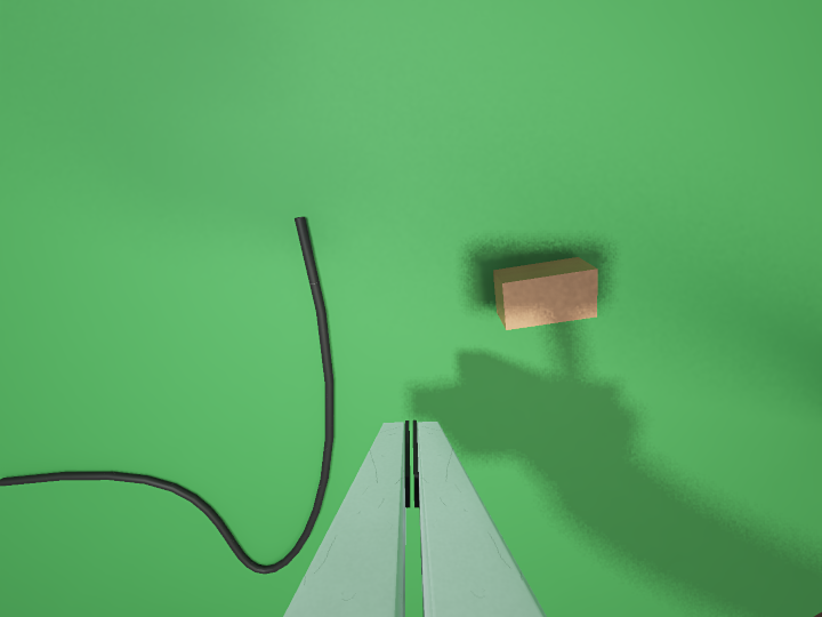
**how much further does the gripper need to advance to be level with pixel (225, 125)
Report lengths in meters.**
Still 0.127 m.

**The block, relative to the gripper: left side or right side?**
I'd say right.

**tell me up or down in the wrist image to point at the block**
Direction: up.

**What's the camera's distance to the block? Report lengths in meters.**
It's about 0.205 m away.

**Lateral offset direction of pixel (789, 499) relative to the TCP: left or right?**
For pixel (789, 499), it's right.

